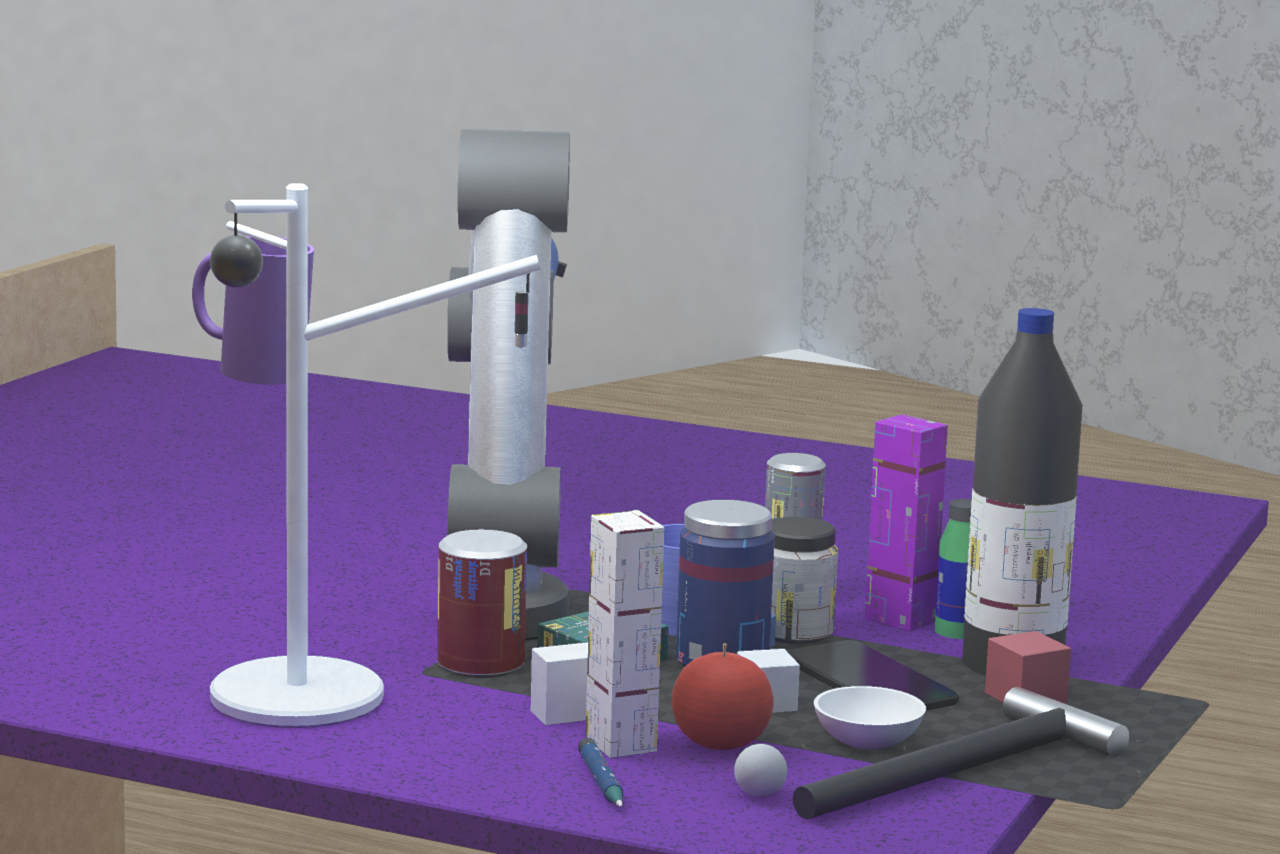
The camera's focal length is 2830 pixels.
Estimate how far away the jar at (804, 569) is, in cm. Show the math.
True size ≈ 11.1 cm
Opposite edges: (804, 517), (804, 643)
Size in pixels = 643 - 517 = 126 px
Distance from the camera = focal length × true size / size in pixels = 2830 × 11.1 / 126 = 249.3 cm
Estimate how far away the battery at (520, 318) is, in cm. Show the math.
True size ≈ 4.5 cm
Opposite edges: (520, 347), (521, 291)
Size in pixels = √((521 - 520)² + (347 - 291)²) = 56 px
Distance from the camera = focal length × true size / size in pixels = 2830 × 4.5 / 56 = 227.4 cm
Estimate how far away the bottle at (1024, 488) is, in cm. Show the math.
True size ≈ 27.7 cm
Opposite edges: (1015, 633), (1036, 308)
Size in pixels = √((1036 - 1015)² + (633 - 308)²) = 326 px
Distance from the camera = focal length × true size / size in pixels = 2830 × 27.7 / 326 = 240.5 cm
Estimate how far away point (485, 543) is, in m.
2.371
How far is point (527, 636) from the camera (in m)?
2.466
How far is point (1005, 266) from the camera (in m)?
6.728
